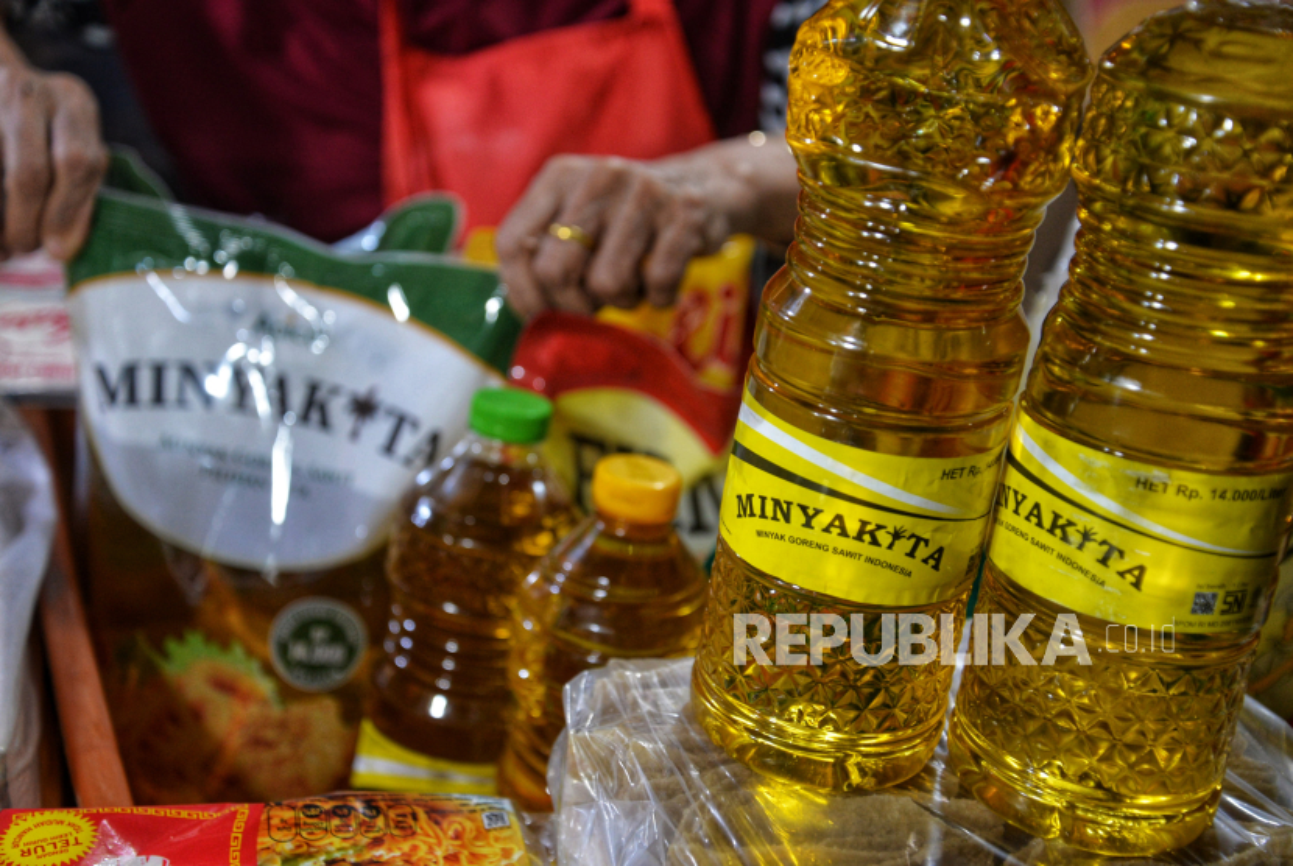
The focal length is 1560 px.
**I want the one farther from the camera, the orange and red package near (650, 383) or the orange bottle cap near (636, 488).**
the orange and red package

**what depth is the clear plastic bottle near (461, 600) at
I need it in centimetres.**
approx. 63.3 centimetres

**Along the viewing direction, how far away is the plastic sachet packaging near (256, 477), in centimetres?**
approx. 66.3 centimetres

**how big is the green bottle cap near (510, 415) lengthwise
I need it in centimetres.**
approx. 2.9 centimetres

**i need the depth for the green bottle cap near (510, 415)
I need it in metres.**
approx. 0.569 metres

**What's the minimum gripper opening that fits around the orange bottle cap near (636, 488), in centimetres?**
approx. 3.0 centimetres

